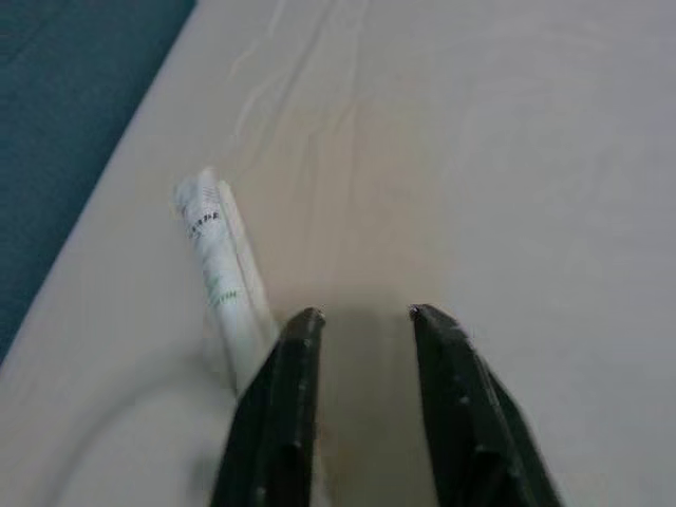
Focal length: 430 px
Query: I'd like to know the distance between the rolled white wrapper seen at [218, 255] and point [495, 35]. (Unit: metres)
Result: about 0.134 metres
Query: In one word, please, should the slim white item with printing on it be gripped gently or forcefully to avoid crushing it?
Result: Gently
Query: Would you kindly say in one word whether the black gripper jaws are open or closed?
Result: Open
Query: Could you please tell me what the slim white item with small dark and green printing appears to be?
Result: It appears to be a rolled-up white wrapper.
